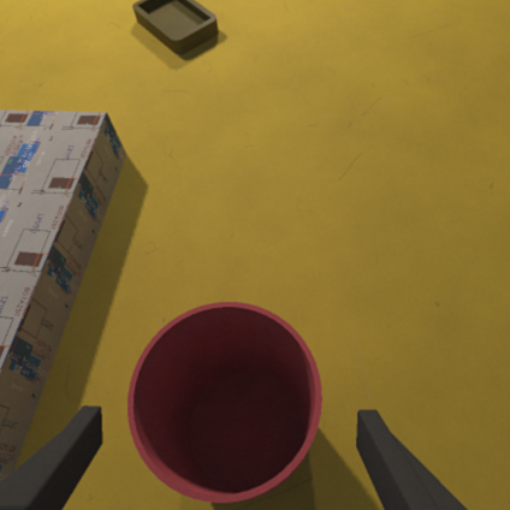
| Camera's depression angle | 60° |
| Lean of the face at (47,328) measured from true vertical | 0° |
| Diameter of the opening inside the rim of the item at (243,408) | 6.0 cm |
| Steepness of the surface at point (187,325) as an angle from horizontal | 88° |
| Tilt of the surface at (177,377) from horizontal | 87° |
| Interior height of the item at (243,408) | 7.4 cm |
